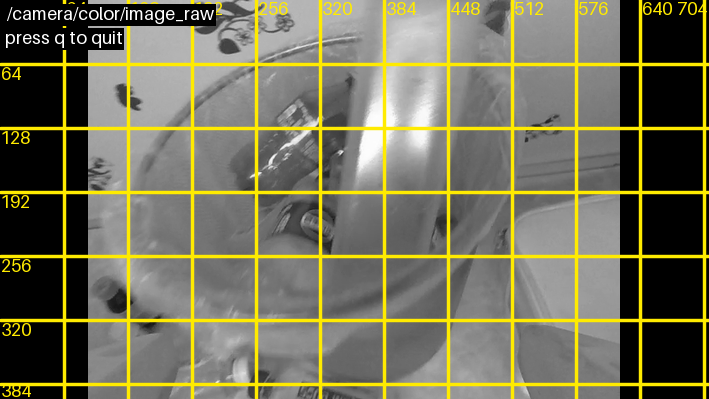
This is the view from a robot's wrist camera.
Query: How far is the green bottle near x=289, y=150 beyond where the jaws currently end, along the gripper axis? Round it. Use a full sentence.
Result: The approach depth from the fingertips to the green bottle near x=289, y=150 is about 0.23 m.
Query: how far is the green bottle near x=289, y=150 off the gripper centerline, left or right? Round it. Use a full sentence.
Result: The arm's lateral step to align the jaws with the green bottle near x=289, y=150 is 0.05 m to the left.
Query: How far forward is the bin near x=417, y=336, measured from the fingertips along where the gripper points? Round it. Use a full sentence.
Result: Looking down the gripper's axis, the fingertips are behind the bin near x=417, y=336 by 0.15 m.
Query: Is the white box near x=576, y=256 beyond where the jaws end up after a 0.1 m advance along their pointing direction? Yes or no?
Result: yes
